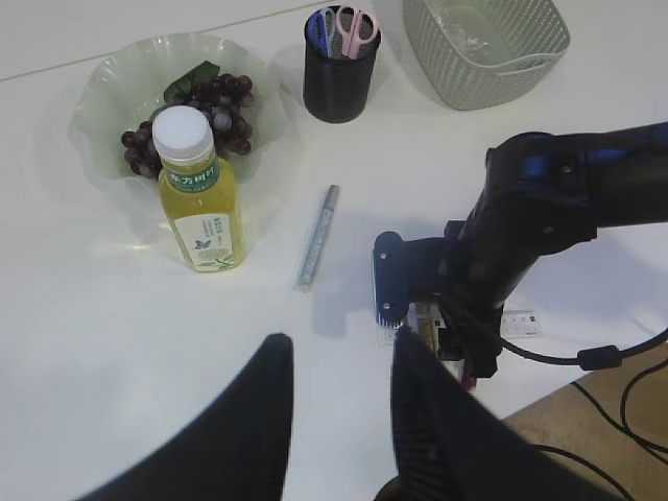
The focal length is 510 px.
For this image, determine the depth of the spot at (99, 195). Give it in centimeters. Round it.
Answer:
55 cm
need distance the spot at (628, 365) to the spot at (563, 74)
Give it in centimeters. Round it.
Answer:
90 cm
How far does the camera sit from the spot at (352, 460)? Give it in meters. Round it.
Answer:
0.47 m
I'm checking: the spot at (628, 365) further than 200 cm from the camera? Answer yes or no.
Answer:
No
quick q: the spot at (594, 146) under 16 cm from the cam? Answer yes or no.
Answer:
No
